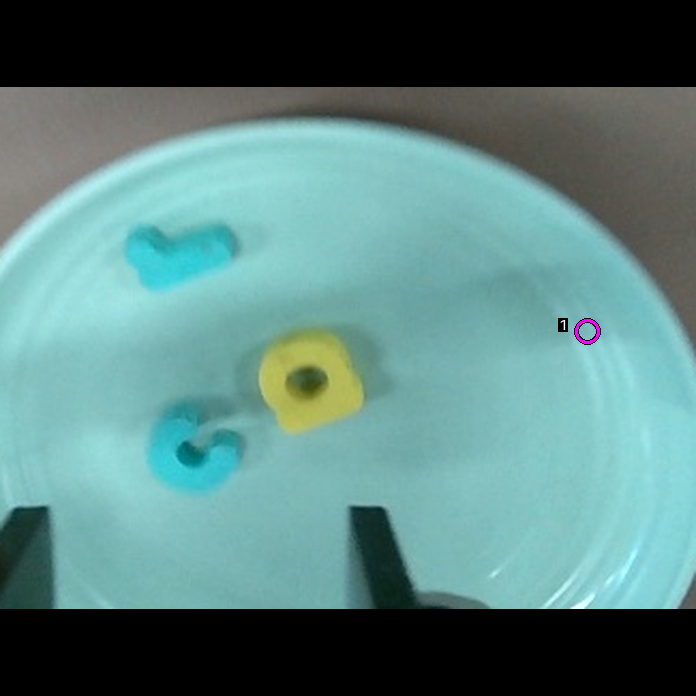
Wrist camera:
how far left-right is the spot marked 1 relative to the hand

Roughly 9.2 cm to the right for the spot marked 1.

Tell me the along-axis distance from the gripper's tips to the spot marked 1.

Estimated 3.9 cm.

